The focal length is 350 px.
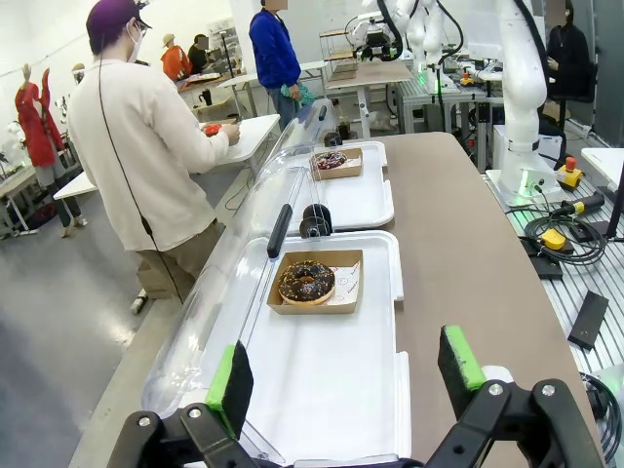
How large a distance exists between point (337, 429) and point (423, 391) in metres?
0.118

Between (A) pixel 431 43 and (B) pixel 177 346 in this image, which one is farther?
(A) pixel 431 43

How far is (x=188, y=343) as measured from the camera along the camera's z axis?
0.335 metres

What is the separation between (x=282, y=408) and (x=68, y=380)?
1.805 m

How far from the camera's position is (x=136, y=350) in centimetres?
168.5

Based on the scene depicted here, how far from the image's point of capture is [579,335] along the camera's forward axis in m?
0.527

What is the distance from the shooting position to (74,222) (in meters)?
3.023

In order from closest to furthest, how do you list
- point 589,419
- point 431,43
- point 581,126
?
point 589,419 → point 431,43 → point 581,126

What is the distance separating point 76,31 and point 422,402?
17.725 feet

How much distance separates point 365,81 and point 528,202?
5.033ft

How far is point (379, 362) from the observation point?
0.447 meters

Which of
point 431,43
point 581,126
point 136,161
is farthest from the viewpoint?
point 581,126

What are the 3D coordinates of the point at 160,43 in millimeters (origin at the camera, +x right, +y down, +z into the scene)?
(-1899, -2460, 3691)

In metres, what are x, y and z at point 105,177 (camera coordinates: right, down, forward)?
(-0.553, -0.165, 0.832)

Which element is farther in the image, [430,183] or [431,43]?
[431,43]

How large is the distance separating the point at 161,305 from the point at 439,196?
174.5 cm

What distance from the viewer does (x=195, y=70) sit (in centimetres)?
377.2

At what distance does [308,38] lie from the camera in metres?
3.476

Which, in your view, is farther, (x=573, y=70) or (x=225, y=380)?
(x=573, y=70)

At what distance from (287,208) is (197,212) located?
62.3 centimetres

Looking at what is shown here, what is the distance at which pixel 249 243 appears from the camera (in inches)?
16.68

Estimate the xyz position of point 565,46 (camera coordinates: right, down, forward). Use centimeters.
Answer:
(202.7, -154.3, 199.3)

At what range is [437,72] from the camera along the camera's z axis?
218.6 cm
